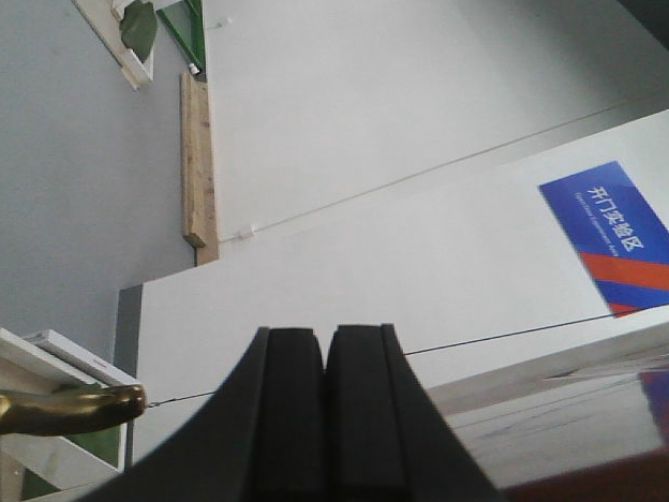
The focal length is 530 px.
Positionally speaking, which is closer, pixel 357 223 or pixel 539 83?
pixel 357 223

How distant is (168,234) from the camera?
8.845ft

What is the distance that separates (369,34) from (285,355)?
374.6 cm

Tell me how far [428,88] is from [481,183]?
144.0cm

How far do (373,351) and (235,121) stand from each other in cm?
356.1

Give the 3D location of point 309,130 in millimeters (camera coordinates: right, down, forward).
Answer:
(-156, -749, 3268)

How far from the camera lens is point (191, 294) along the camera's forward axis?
2.058 metres

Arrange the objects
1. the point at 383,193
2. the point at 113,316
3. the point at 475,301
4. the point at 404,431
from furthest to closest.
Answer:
the point at 383,193
the point at 113,316
the point at 475,301
the point at 404,431

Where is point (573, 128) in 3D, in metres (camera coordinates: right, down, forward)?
(1.238, -0.640, 2.783)

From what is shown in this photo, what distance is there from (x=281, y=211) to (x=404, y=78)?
3.740ft

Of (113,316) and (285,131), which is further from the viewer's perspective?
(285,131)

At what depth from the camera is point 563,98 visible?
2.889 metres

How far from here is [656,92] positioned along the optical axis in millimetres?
2758

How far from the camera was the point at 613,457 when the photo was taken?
0.172 m

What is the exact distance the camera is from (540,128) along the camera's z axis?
9.295 ft

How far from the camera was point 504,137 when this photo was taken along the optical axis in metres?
2.857

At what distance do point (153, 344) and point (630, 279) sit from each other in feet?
5.347

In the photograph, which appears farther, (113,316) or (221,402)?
(113,316)

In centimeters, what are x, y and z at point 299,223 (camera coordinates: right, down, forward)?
(-19.4, -15.2, 294.4)

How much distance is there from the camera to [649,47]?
291.6 centimetres

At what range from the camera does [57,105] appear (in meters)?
2.112

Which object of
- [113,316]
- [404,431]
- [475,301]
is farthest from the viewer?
[113,316]

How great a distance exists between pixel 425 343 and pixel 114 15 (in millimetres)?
2321
